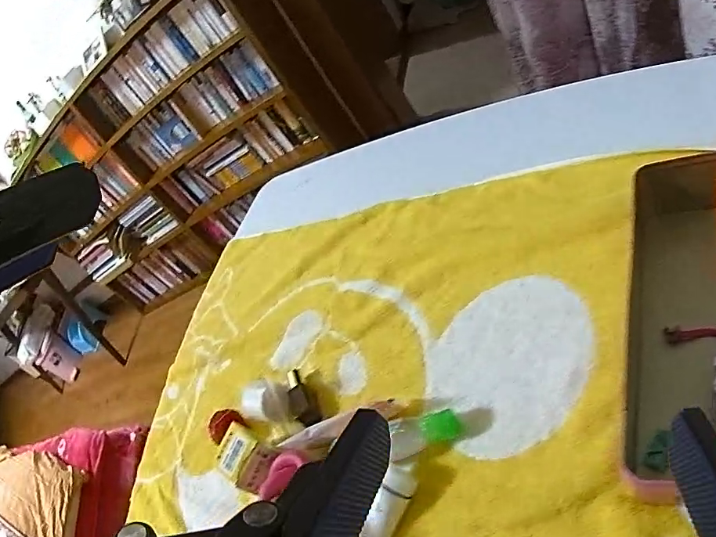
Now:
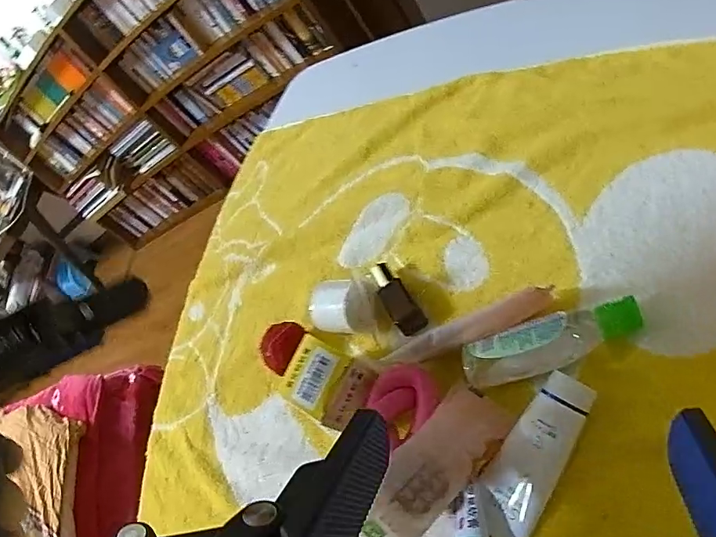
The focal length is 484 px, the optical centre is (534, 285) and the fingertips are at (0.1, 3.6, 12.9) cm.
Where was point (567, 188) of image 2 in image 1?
[431, 312]
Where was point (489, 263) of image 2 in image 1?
[368, 374]
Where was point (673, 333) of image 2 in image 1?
[484, 439]
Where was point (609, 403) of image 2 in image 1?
[427, 491]
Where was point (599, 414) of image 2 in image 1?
[418, 499]
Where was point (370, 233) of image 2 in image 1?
[293, 343]
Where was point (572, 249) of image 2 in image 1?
[424, 365]
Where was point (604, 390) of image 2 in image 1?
[425, 481]
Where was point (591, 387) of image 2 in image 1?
[415, 478]
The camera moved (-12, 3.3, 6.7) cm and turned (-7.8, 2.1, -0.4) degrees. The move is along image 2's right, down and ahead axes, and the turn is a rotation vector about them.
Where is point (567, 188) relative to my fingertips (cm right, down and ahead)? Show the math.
In image 1: (431, 312)
Lens distortion: small
With the camera's turn undone = (431, 312) rotated by (7.8, -2.1, 0.4) degrees = (412, 245)
Disparity in x = 412 - 567 = -155 px
Pixels from centre = 412 - 534 = -122 px
Depth = (focal length * move right - pixels from centre * move ahead) / disparity = (484 * (-12) - (-122) * 6.7) / (-155) = (-5808 - (-817.4)) / (-155) = -4990.6 / (-155) = 32.2 cm
Right of the camera = (x - centre x) * depth / focal length = (567 - 534) * 32.2 / 484 = 2.2 cm
Down from the camera = (y - centre y) * depth / focal length = (188 - 285) * 32.2 / 484 = -6.5 cm
Offset = (right, down, depth) - fingertips = (2.2, -6.5, 32.2) - (0.1, 3.6, 12.9) = (2.1, -10.1, 19.3) cm
Would the fingertips close on that exact spot? no
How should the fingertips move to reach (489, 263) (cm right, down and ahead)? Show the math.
In image 1: (368, 374)
Lens distortion: too large to triangulate
Estimated depth ≈ 29.8 cm
Right of the camera = (x - centre x) * depth / focal length = (489 - 534) * 29.8 / 484 = -2.8 cm
Down from the camera = (y - centre y) * depth / focal length = (263 - 285) * 29.8 / 484 = -1.4 cm
Offset = (right, down, depth) - fingertips = (-2.8, -1.4, 29.8) - (0.1, 3.6, 12.9) = (-2.9, -5.0, 16.9) cm
Would the fingertips close on that exact spot? no
